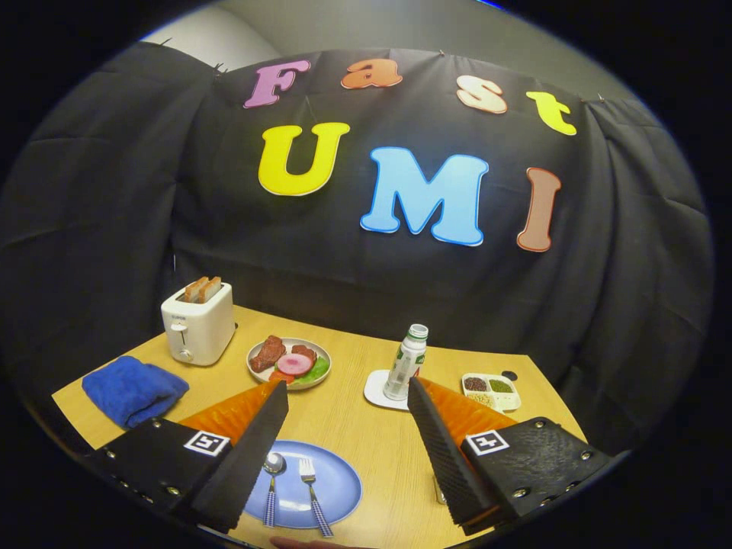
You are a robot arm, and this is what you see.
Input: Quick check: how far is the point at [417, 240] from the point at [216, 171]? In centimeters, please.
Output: 77.0 cm
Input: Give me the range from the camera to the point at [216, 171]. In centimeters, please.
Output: 73.2 cm
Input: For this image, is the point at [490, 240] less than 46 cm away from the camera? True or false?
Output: false
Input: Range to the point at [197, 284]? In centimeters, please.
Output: 50.1 cm
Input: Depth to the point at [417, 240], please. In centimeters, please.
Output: 67.5 cm
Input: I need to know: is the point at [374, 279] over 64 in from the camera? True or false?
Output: false
